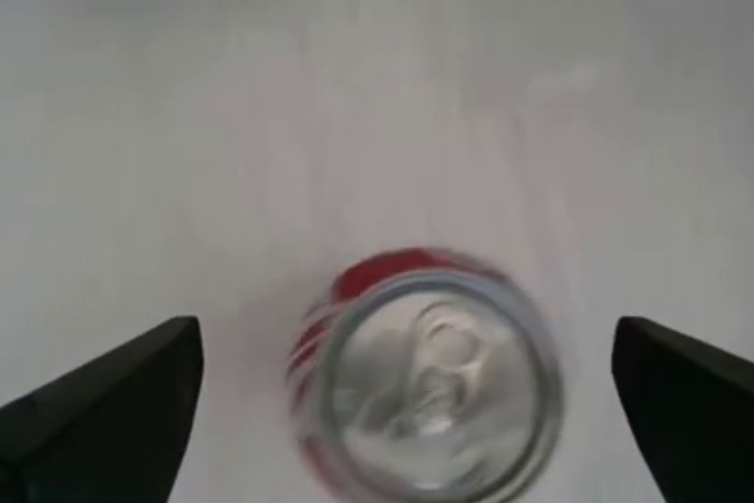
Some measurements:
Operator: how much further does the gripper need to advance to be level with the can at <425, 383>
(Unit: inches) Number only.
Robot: 4.5
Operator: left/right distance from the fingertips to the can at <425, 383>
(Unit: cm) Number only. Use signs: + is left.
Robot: -1.6
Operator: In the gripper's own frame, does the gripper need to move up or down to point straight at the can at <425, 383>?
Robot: down
